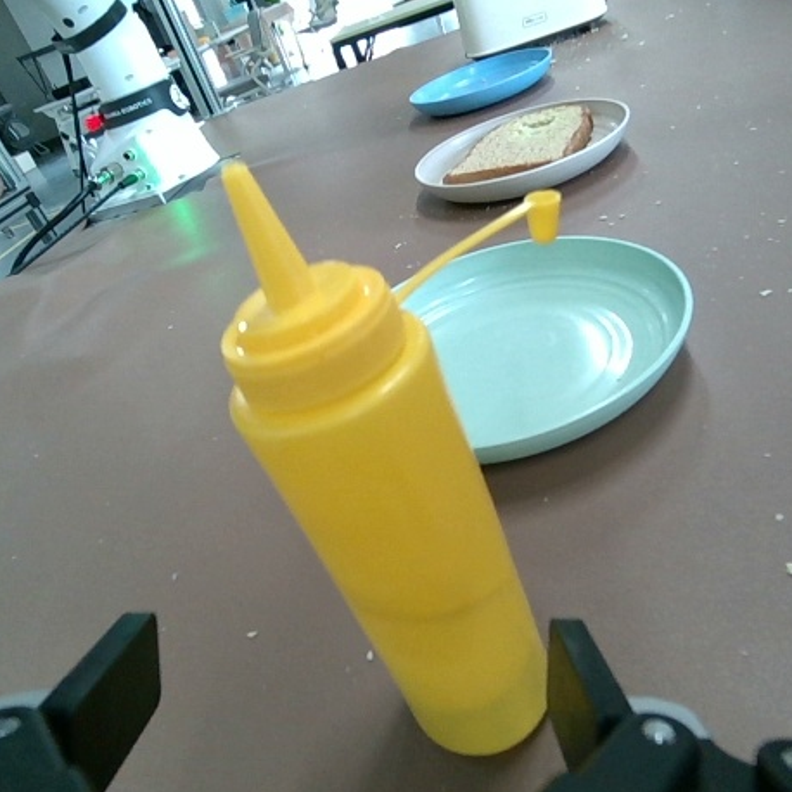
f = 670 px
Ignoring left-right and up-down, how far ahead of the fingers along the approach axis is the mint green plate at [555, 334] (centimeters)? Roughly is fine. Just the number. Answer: 22
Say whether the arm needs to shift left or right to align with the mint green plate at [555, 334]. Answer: right
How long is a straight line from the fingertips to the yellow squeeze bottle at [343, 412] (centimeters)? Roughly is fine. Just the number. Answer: 6
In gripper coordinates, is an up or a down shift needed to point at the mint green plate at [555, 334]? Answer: up
